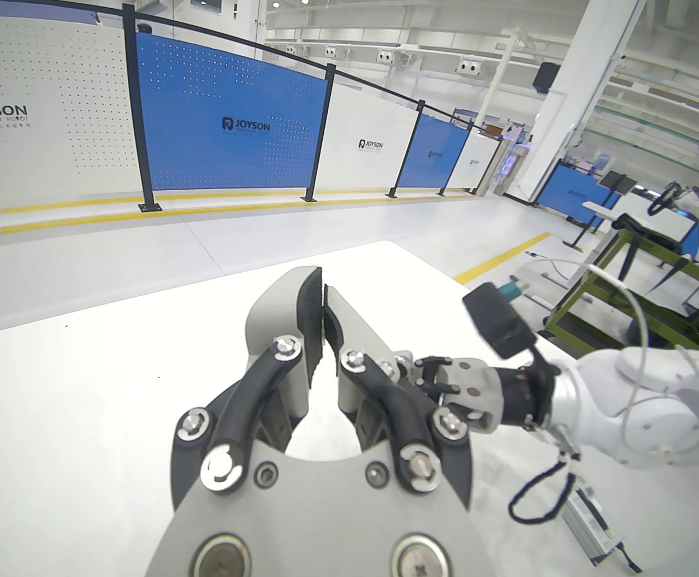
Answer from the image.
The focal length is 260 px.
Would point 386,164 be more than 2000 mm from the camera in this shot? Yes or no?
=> Yes
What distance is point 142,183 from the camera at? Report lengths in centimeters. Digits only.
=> 173.5
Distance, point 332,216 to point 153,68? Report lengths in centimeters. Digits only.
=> 160.4
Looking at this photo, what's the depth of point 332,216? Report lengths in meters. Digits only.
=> 2.460
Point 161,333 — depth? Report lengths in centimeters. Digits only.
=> 37.6
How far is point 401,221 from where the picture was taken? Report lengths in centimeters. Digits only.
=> 282.1
